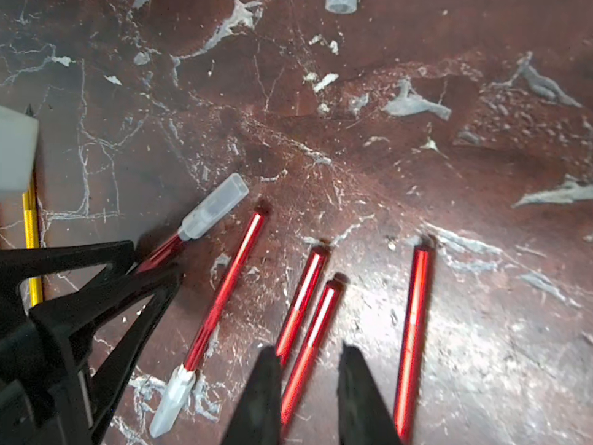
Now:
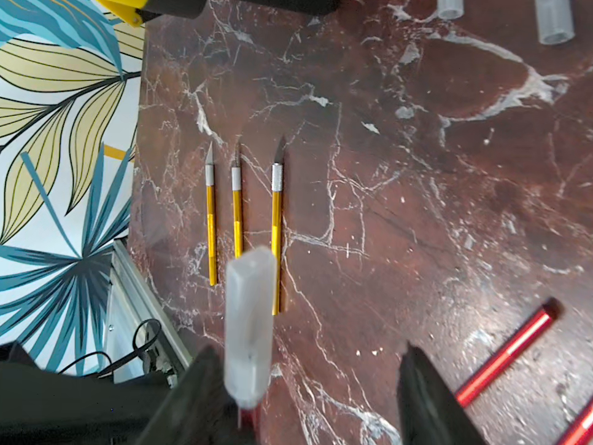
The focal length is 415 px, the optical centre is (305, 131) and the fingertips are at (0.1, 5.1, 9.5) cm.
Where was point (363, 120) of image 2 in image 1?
[105, 74]
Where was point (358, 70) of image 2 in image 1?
[96, 22]
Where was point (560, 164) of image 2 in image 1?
[264, 82]
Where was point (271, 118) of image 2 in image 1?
[14, 89]
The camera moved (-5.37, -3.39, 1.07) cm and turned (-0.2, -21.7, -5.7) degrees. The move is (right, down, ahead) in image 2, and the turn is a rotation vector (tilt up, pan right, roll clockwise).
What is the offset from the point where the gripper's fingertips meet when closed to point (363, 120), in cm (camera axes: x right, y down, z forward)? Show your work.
Same point in image 1: (105, 74)
Lens distortion: small
Corrected for the turn = (105, 74) rotated by (0.2, 21.7, 5.7) degrees = (281, 68)
Shift in x = 281 - 363 = -82 px
Pixels from centre = 281 - 305 = -24 px
Depth = (focal length × move right - pixels from centre × move ahead) / shift = (415 × (-5.37) - (-24) × 1.07) / (-82) = (-2228.55 - (-25.68)) / (-82) = -2202.87 / (-82) = 26.9 cm
Right of the camera = (x - centre x) × depth / focal length = (363 - 305) × 26.9 / 415 = 3.8 cm
Down from the camera = (y - centre y) × depth / focal length = (120 - 131) × 26.9 / 415 = -0.7 cm
From the fingertips = (right, down, depth) - fingertips = (3.8, -0.7, 26.9) - (0.1, 5.1, 9.5) = (3.7, -5.8, 17.4) cm
Would closing now pinch that exact spot? no
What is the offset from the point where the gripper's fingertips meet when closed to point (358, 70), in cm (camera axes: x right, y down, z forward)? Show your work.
Same point in image 1: (96, 22)
Lens distortion: small
Corrected for the turn = (96, 22) rotated by (0.2, 21.7, 5.7) degrees = (278, 21)
Shift in x = 278 - 358 = -80 px
Pixels from centre = 278 - 305 = -27 px
Depth = (focal length × move right - pixels from centre × move ahead) / shift = (415 × (-5.37) - (-27) × 1.07) / (-80) = (-2228.55 - (-28.89)) / (-80) = -2199.66 / (-80) = 27.5 cm
Right of the camera ≈ 3.5 cm
Down from the camera ≈ -3.8 cm
From the fingertips = (right, down, depth) - fingertips = (3.5, -3.8, 27.5) - (0.1, 5.1, 9.5) = (3.4, -8.9, 18.0) cm
Would closing now pinch that exact spot? no
